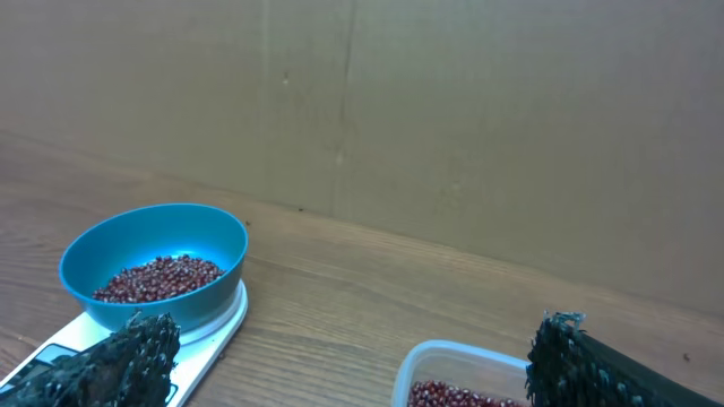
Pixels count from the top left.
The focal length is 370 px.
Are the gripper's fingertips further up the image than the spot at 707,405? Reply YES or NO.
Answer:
YES.
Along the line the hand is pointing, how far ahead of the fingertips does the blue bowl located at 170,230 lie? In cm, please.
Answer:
31.3 cm.
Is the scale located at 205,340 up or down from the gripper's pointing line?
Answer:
Down.
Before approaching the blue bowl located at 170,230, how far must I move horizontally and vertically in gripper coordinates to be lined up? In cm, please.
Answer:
23.0 cm to the left, 14.3 cm down.
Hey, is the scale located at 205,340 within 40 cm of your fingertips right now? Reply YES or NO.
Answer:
YES.
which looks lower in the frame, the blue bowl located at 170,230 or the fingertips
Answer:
The fingertips.
